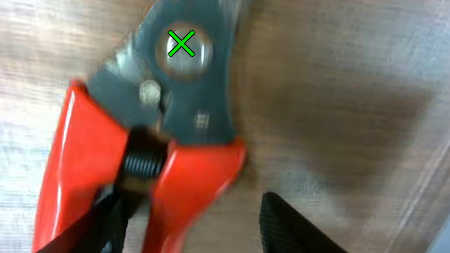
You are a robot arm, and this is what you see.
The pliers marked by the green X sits 5.4 centimeters from the gripper's fingertips.
